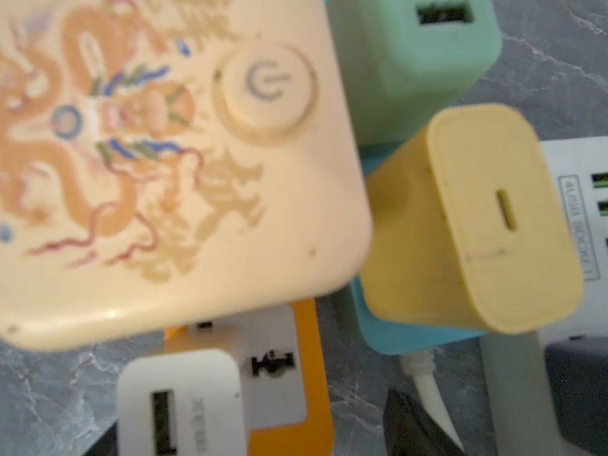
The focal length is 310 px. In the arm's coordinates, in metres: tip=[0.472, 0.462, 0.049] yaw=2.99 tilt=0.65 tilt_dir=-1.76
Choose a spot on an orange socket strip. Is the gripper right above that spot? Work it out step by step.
Orange socket strip: pixel (305, 438)
Spot straight below the gripper: (272, 417)
Gap right in the image ~ 0.010 m
Gap up in the image ~ -0.005 m
Image right, in the arm's axes = (cos(yaw), sin(yaw)) = (cos(2.99), sin(2.99)) = (-0.989, 0.151)
Image up, in the arm's axes = (-sin(yaw), cos(yaw)) = (-0.151, -0.989)
Move = gap right * image right + gap up * image up = 0.010 * (-0.989, 0.151) + (-0.005) * (-0.151, -0.989) = (-0.009, 0.006) m
Goal = tip + move = (0.472, 0.462) + (-0.009, 0.006) = (0.463, 0.468) m
Distance to move = sqrt((-0.009)**2 + 0.006**2) = 0.011 m
Lined up (within 0.02 m)? 0.011 < 0.02, so yes
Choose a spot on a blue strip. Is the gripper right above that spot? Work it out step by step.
Blue strip: pixel (385, 333)
Spot straight below the gripper: (272, 417)
Gap right in the image ~ 0.036 m
Gap up in the image ~ 0.023 m
Image right, in the arm's axes = (cos(yaw), sin(yaw)) = (cos(2.99), sin(2.99)) = (-0.989, 0.151)
Image up, in the arm's axes = (-sin(yaw), cos(yaw)) = (-0.151, -0.989)
Move = gap right * image right + gap up * image up = 0.036 * (-0.989, 0.151) + 0.023 * (-0.151, -0.989) = (-0.039, -0.017) m
Goal = tip + move = (0.472, 0.462) + (-0.039, -0.017) = (0.433, 0.445) m
Distance to move = sqrt((-0.039)**2 + (-0.017)**2) = 0.043 m
Lined up (within 0.02 m)? 0.043 >= 0.02, so no
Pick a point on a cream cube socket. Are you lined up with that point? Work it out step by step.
Cream cube socket: pixel (156, 158)
Spot straight below the gripper: (272, 417)
Gap right in the image ~ -0.019 m
Gap up in the image ~ 0.051 m
Image right, in the arm's axes = (cos(yaw), sin(yaw)) = (cos(2.99), sin(2.99)) = (-0.989, 0.151)
Image up, in the arm's axes = (-sin(yaw), cos(yaw)) = (-0.151, -0.989)
Move = gap right * image right + gap up * image up = -0.019 * (-0.989, 0.151) + 0.051 * (-0.151, -0.989) = (0.011, -0.053) m
Goal = tip + move = (0.472, 0.462) + (0.011, -0.053) = (0.483, 0.409) m
Distance to move = sqrt(0.011**2 + (-0.053)**2) = 0.054 m
Lined up (within 0.02 m)? 0.054 >= 0.02, so no
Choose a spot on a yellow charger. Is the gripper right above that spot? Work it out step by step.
Yellow charger: pixel (471, 225)
Spot straight below the gripper: (272, 417)
Gap right in the image ~ 0.037 m
Gap up in the image ~ 0.045 m
Image right, in the arm's axes = (cos(yaw), sin(yaw)) = (cos(2.99), sin(2.99)) = (-0.989, 0.151)
Image up, in the arm's axes = (-sin(yaw), cos(yaw)) = (-0.151, -0.989)
Move = gap right * image right + gap up * image up = 0.037 * (-0.989, 0.151) + 0.045 * (-0.151, -0.989) = (-0.043, -0.039) m
Goal = tip + move = (0.472, 0.462) + (-0.043, -0.039) = (0.429, 0.423) m
Distance to move = sqrt((-0.043)**2 + (-0.039)**2) = 0.058 m
Lined up (within 0.02 m)? 0.058 >= 0.02, so no
